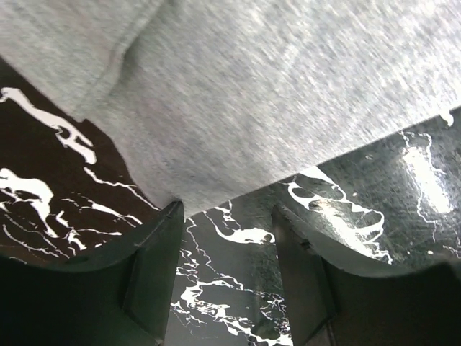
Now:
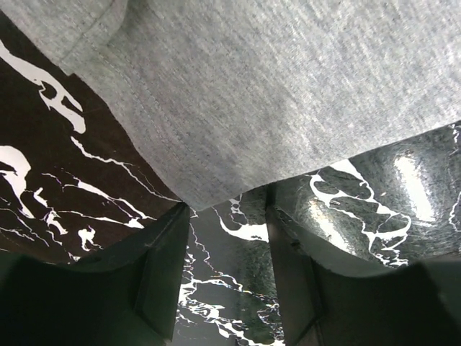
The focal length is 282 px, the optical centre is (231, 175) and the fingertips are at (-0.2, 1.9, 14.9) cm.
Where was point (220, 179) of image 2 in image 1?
[204, 193]
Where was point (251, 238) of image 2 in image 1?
[244, 241]
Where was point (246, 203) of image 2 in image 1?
[236, 211]
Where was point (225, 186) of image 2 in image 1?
[208, 198]
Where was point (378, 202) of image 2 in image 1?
[351, 201]
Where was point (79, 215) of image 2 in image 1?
[95, 232]
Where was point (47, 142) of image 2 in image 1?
[65, 173]
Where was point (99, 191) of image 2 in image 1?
[110, 210]
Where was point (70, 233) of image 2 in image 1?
[88, 248]
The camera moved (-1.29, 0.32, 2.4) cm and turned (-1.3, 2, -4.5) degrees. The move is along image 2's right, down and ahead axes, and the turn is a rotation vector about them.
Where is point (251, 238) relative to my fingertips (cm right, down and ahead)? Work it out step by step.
In image 1: (244, 241)
Lens distortion: small
Without the rotation = (244, 241) rotated by (1.3, -2, 4.5) degrees = (229, 235)
Disparity in x = 229 − 251 = -22 px
Pixels from centre = 229 − 231 = -2 px
Depth = (focal length × move right − pixels from centre × move ahead) ÷ disparity = (282 × (-1.29) − (-2) × 2.4) ÷ (-22) = (-363.78 − (-4.8)) ÷ (-22) = -358.98 ÷ (-22) = 16.3 cm
Right of the camera = (x − centre x) × depth ÷ focal length = (251 − 231) × 16.3 ÷ 282 = 1.2 cm
Down from the camera = (y − centre y) × depth ÷ focal length = (238 − 175) × 16.3 ÷ 282 = 3.6 cm
Offset = (right, down, depth) − fingertips = (1.2, 3.6, 16.3) − (-0.2, 1.9, 14.9) = (1.4, 1.7, 1.4) cm
If I closed now, would that point be between the fingertips? no
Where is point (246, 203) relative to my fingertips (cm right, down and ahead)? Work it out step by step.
In image 1: (236, 211)
Lens distortion: small
Without the rotation = (236, 211) rotated by (1.3, -2, 4.5) degrees = (224, 204)
Disparity in x = 224 − 246 = -22 px
Pixels from centre = 224 − 231 = -7 px
Depth = (focal length × move right − pixels from centre × move ahead) ÷ disparity = (282 × (-1.29) − (-7) × 2.4) ÷ (-22) = (-363.78 − (-16.8)) ÷ (-22) = -346.98 ÷ (-22) = 15.8 cm
Right of the camera = (x − centre x) × depth ÷ focal length = (246 − 231) × 15.8 ÷ 282 = 0.8 cm
Down from the camera = (y − centre y) × depth ÷ focal length = (203 − 175) × 15.8 ÷ 282 = 1.6 cm
Offset = (right, down, depth) − fingertips = (0.8, 1.6, 15.8) − (-0.2, 1.9, 14.9) = (1.0, -0.3, 0.9) cm
If I closed now, would that point be between the fingertips? maybe
